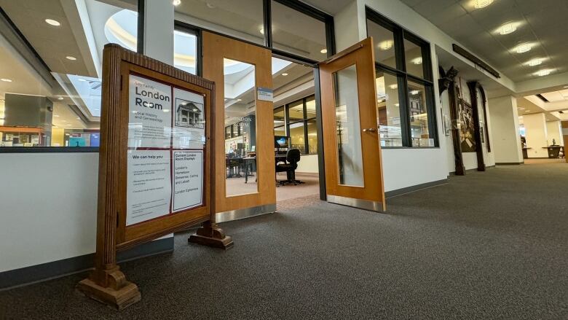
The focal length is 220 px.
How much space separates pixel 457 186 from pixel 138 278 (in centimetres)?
555

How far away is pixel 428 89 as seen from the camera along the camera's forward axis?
16.9 ft

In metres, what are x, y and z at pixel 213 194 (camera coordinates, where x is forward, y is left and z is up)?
(1.92, 0.62, -0.30)

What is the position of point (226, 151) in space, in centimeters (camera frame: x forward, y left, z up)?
(271, 71, 11)

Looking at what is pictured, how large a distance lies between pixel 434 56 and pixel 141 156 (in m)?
6.49

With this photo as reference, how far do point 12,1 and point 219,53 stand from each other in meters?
1.84

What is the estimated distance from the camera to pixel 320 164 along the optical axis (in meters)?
3.73

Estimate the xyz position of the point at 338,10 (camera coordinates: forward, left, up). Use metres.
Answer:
(3.83, -0.95, 2.62)

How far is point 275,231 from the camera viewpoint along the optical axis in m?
2.18

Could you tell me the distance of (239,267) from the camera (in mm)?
1455

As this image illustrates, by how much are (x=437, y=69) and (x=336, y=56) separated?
3.64m

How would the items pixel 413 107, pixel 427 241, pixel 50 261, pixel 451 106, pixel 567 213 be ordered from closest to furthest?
pixel 50 261 < pixel 427 241 < pixel 567 213 < pixel 413 107 < pixel 451 106

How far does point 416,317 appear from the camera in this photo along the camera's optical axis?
0.94 metres

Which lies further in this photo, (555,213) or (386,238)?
(555,213)

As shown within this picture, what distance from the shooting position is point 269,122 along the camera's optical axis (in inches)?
119

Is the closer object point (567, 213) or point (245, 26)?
point (567, 213)

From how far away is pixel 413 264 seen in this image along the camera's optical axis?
4.64ft

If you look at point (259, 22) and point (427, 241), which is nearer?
point (427, 241)

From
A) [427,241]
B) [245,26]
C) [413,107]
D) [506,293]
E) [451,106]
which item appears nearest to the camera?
[506,293]

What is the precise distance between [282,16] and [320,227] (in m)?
3.65

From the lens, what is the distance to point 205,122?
6.18ft

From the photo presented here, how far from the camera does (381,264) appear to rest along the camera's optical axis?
144 cm

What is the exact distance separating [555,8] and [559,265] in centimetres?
686
